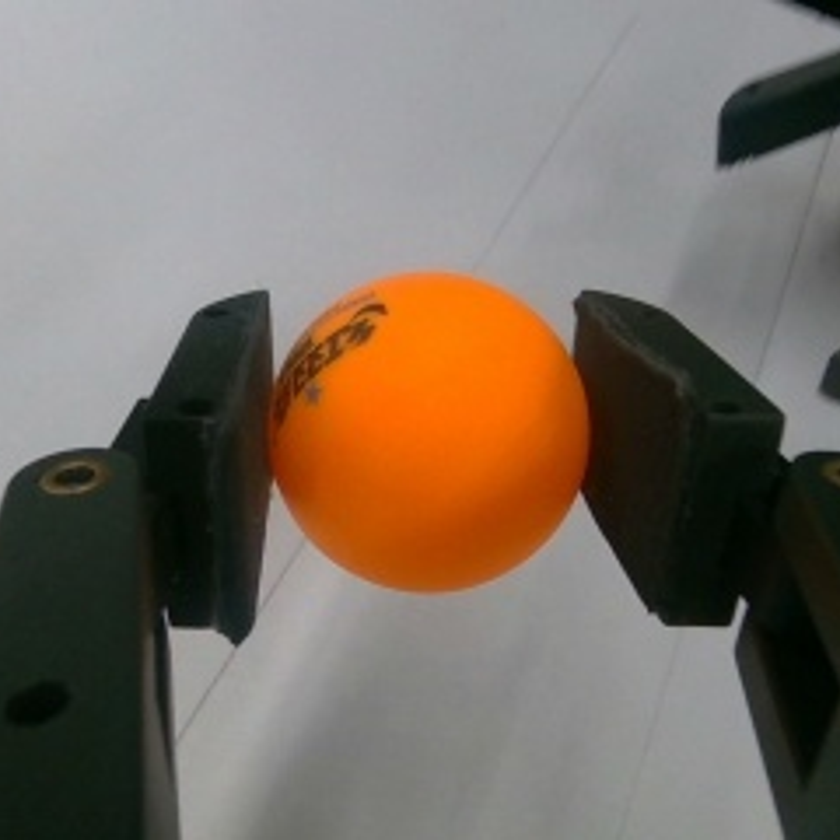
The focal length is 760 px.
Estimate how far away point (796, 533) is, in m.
0.070
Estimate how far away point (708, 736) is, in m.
0.177
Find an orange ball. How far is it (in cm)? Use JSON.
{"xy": [428, 404], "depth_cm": 7.4}
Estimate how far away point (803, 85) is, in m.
0.210
